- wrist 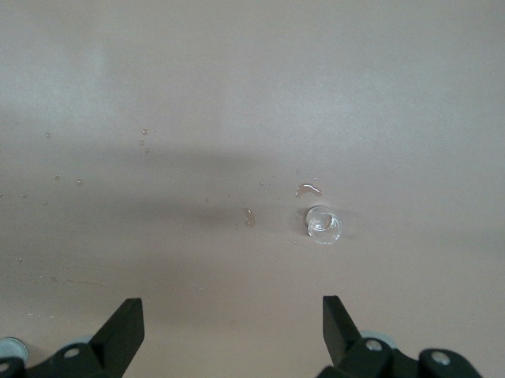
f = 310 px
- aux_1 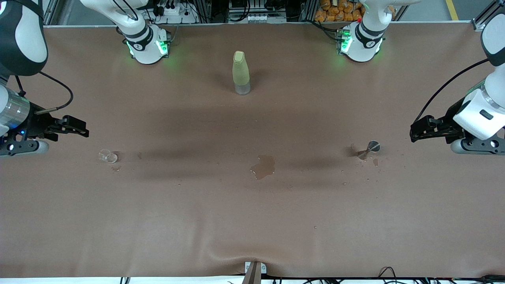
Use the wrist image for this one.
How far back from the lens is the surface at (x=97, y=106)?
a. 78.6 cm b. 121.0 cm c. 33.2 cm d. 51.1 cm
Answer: d. 51.1 cm
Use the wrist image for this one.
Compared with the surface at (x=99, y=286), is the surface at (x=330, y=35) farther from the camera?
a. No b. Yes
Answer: a. No
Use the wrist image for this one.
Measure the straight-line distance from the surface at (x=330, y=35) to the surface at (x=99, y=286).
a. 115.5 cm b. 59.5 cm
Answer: b. 59.5 cm
